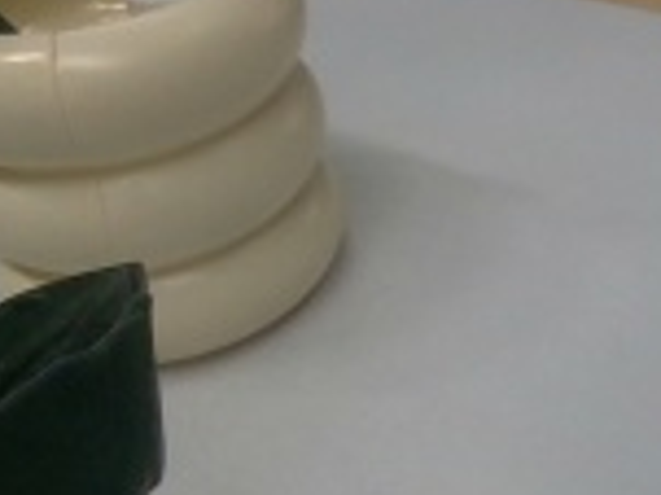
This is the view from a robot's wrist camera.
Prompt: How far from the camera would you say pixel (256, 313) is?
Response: About 10.7 in.

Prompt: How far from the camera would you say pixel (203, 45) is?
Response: About 9.1 in.

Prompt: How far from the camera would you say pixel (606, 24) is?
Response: About 16.3 in.

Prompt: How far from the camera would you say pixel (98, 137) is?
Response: About 9.1 in.

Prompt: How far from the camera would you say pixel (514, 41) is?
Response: About 16.2 in.

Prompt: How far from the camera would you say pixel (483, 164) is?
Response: About 13.3 in.

